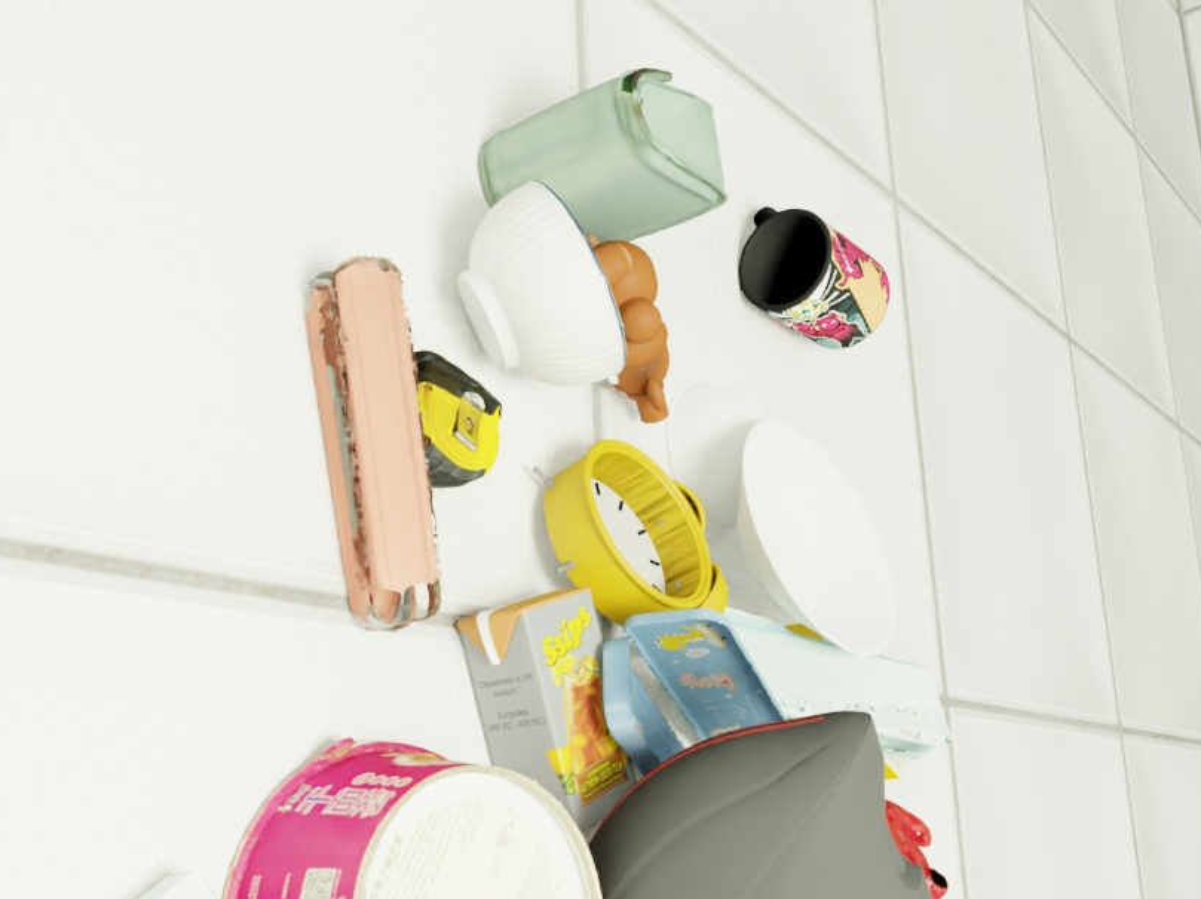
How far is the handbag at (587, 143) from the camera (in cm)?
82.4
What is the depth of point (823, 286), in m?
1.040
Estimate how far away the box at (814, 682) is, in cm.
90.6
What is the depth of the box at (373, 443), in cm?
68.4
